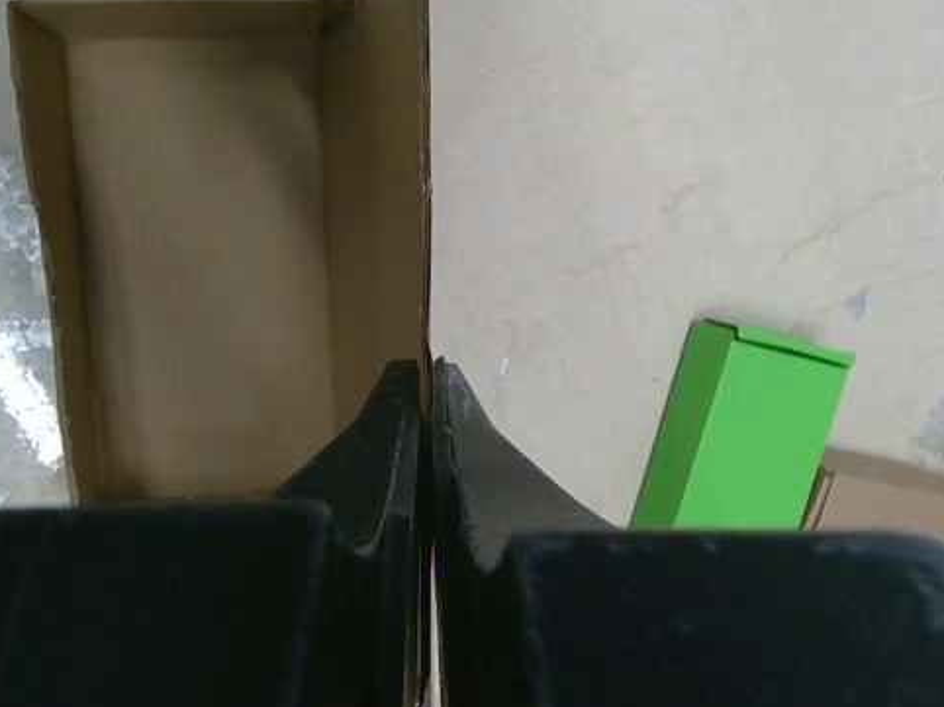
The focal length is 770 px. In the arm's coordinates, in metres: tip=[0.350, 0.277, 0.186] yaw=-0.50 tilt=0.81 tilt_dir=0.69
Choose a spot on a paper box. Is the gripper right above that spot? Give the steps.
Paper box: pixel (862, 490)
Spot straight below the gripper: (276, 269)
Error right in the picture ≈ 0.301 m
Error up in the picture ≈ -0.128 m
Picture right, in the arm's axes = (cos(yaw), sin(yaw)) = (cos(-0.50), sin(-0.50)) = (0.878, -0.479)
Picture up, in the arm's axes = (-sin(yaw), cos(yaw)) = (0.479, 0.878)
Move = error right × picture right + error up × picture up = 0.301 × (0.878, -0.479) + (-0.128) × (0.479, 0.878) = (0.203, -0.257) m
Target = tip + move = (0.350, 0.277) + (0.203, -0.257) = (0.553, 0.020) m
Length of the move = √(0.203² + (-0.257)²) = 0.328 m
Lined up (within 0.02 m)? 0.328 ≥ 0.02, so no
